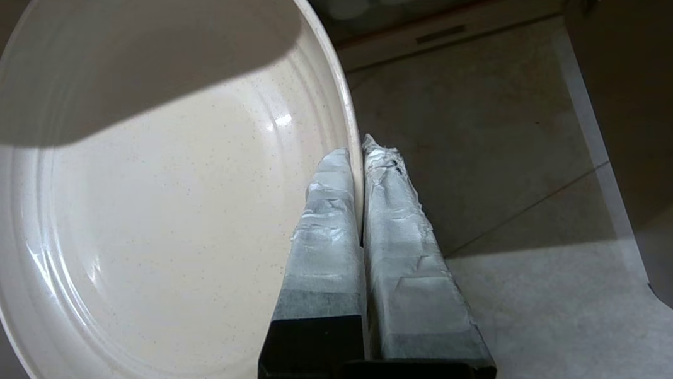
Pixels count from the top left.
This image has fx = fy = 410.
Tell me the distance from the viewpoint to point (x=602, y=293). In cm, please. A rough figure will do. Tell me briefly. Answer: 63 cm from the camera.
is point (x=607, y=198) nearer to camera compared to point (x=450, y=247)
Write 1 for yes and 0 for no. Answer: 1
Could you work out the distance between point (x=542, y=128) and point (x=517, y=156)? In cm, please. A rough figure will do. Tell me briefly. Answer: Around 6 cm.
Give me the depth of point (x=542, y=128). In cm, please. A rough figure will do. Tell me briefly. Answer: 64 cm.
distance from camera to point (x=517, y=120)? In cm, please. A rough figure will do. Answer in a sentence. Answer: That's 65 cm.
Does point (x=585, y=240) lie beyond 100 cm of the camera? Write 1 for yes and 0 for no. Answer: 0
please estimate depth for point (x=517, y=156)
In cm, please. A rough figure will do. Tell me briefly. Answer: Close to 66 cm.
